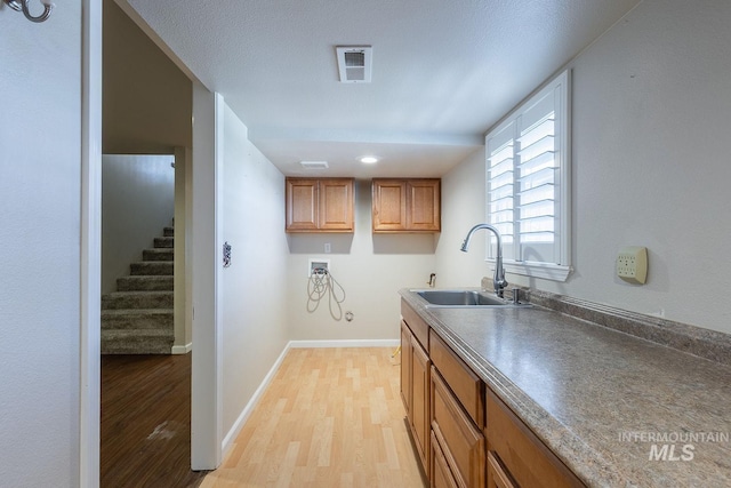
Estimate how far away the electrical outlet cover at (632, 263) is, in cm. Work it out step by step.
Opposite edges: (635, 246), (635, 285)
Actual span: about 14.2 cm
Span in pixels = 285 - 246 = 39 px
Focal length: about 310 px
Distance = focal length * actual span / span in pixels = 310 * 14.2 / 39 = 112.9 cm
